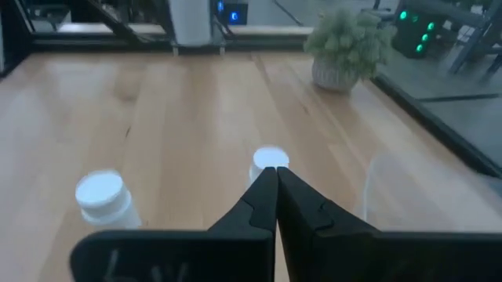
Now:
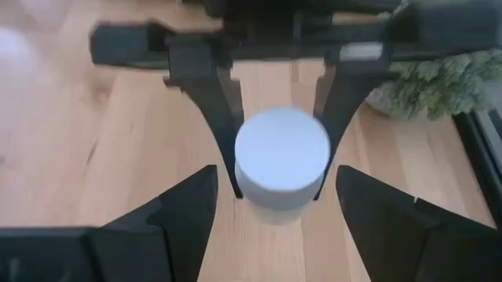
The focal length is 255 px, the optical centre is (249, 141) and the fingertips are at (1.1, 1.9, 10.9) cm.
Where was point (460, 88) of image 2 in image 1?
[369, 48]
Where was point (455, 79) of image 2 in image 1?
[363, 43]
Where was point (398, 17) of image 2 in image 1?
out of view
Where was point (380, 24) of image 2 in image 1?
out of view
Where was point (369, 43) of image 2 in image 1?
out of view
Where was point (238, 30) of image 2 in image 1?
out of view
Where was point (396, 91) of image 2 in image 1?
[334, 65]
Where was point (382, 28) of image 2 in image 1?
out of view
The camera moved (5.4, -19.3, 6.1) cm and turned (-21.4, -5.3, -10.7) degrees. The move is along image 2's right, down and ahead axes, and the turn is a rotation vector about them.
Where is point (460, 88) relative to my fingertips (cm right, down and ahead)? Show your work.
Match in image 1: (369, 48)
Lens distortion: small
Without the rotation = (369, 48) rotated by (21.4, 5.3, 10.7) degrees = (464, -57)
Shift in y = -57 - 88 = -145 px
Pixels from centre = -57 - 141 = -198 px
Depth = (focal length * move down - pixels from centre * move ahead) / shift = (255 * (-19.3) - (-198) * 6.1) / (-145) = (-4921.5 - (-1207.8)) / (-145) = -3713.7 / (-145) = 25.6 cm
Right of the camera ≈ 21.5 cm
Down from the camera ≈ -5.4 cm
Offset = (right, down, depth) - fingertips = (21.5, -5.4, 25.6) - (1.1, 1.9, 10.9) = (20.4, -7.3, 14.7) cm
Would the fingertips close on that exact spot? no
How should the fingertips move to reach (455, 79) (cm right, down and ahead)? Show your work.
Match in image 1: (363, 43)
Lens distortion: small
Without the rotation = (363, 43) rotated by (21.4, 5.3, 10.7) degrees = (459, -66)
Shift in y = -66 - 79 = -145 px
Pixels from centre = -66 - 141 = -207 px
Depth = (focal length * move down - pixels from centre * move ahead) / shift = (255 * (-19.3) - (-207) * 6.1) / (-145) = (-4921.5 - (-1262.7)) / (-145) = -3658.8 / (-145) = 25.2 cm
Right of the camera ≈ 20.6 cm
Down from the camera ≈ -6.2 cm
Offset = (right, down, depth) - fingertips = (20.6, -6.2, 25.2) - (1.1, 1.9, 10.9) = (19.5, -8.1, 14.3) cm
Would the fingertips close on that exact spot? no
